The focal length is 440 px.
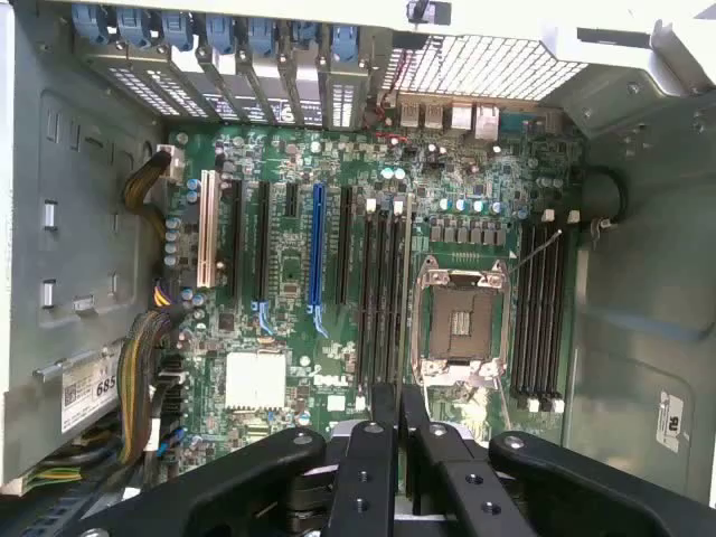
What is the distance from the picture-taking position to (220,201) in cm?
33.0

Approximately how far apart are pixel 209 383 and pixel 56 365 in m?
0.130

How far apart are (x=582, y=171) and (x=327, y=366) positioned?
0.253m

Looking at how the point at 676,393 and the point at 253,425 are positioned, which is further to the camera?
the point at 253,425

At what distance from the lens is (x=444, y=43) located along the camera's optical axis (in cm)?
22.6

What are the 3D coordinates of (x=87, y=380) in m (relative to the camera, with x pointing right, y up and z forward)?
(-0.156, -0.062, 0.252)

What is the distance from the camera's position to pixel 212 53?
22.2cm

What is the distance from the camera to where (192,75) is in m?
0.240

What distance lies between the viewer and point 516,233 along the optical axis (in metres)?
0.347

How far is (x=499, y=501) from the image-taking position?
0.077m

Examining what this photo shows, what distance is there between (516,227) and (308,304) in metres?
0.173

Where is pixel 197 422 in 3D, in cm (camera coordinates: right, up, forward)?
(-12.3, -11.5, 33.8)

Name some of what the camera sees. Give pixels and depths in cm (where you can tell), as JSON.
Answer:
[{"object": "ram", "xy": [402, 291]}, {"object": "CPU socket", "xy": [461, 324], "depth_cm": 34.7}]

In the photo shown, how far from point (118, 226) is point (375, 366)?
0.205 metres

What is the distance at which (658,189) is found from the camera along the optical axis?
270 mm

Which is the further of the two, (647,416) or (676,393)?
(647,416)

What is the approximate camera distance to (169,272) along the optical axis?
1.085 feet

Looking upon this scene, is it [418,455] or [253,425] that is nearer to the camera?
[418,455]
